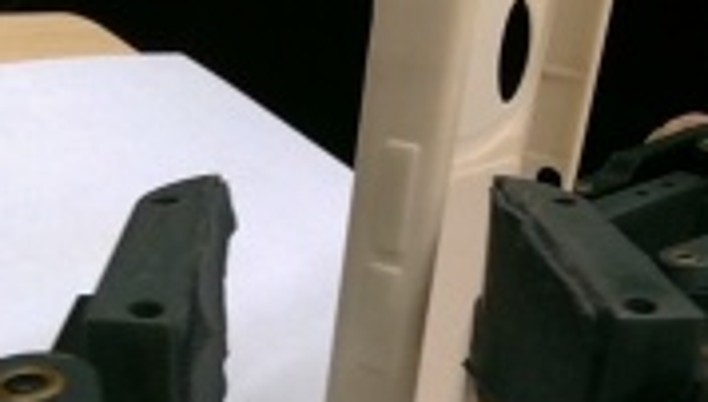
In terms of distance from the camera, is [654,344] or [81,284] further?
[81,284]

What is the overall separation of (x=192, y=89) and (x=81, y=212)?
0.21 meters

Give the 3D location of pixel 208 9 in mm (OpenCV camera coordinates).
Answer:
(-228, -295, 1349)

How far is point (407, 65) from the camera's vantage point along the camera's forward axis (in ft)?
0.28

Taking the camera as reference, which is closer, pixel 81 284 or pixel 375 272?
pixel 375 272

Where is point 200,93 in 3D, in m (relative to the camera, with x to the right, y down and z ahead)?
(-0.108, -0.074, 0.604)

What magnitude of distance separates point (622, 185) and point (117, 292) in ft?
0.56

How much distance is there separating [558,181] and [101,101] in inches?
15.80

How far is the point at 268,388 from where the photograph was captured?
1.222 ft

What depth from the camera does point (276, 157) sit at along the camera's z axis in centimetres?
57.6

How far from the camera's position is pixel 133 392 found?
0.258ft

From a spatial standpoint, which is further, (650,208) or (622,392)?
(650,208)

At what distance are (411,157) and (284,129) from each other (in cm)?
54.1

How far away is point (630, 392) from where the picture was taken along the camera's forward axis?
0.246ft

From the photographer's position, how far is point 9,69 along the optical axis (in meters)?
0.50

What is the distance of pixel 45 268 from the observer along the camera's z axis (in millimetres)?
366

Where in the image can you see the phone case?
(455,268)

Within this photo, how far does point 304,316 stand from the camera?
1.414 feet
